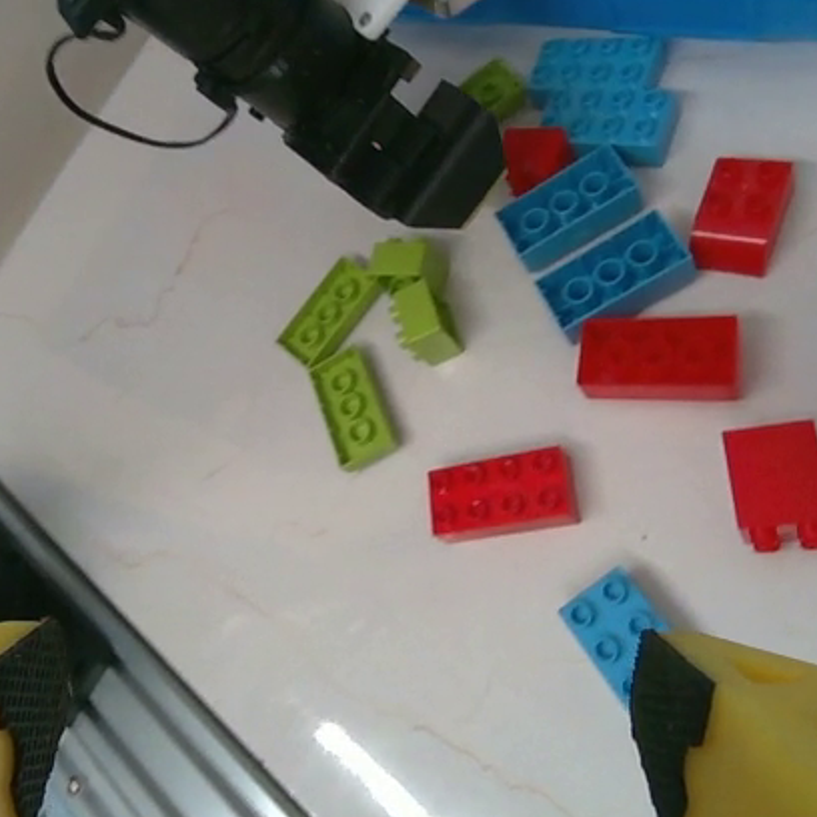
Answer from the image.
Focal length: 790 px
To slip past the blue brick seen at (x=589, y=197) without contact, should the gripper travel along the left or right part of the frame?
left
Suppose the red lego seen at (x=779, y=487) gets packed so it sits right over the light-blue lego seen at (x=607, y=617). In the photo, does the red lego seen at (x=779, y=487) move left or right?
left
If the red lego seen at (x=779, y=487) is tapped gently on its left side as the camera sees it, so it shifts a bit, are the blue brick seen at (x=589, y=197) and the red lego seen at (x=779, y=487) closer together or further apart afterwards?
further apart
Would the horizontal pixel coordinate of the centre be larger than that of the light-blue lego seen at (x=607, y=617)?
no
